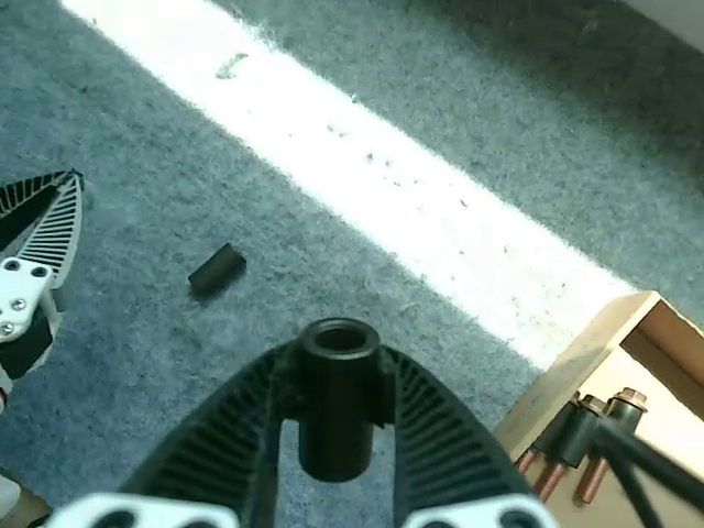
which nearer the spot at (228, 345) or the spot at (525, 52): The spot at (228, 345).
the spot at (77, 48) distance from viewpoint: 14 inches.
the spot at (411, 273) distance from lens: 13 inches.
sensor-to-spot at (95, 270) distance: 13 inches.
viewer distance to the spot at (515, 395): 13 inches.
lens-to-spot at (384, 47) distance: 14 inches.
